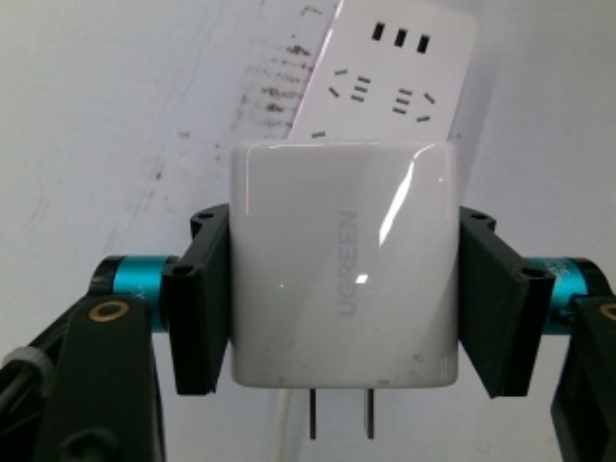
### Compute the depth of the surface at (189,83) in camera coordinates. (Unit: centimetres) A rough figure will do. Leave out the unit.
28

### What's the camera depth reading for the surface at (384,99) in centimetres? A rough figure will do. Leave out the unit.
24

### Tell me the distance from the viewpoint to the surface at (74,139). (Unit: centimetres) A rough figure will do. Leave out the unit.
27

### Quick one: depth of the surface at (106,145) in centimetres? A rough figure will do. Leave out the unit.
27

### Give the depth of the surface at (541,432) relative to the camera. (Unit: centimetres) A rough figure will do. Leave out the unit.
23

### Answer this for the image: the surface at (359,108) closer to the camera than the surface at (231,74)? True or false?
true

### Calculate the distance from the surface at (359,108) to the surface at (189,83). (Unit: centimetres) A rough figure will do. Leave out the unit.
12

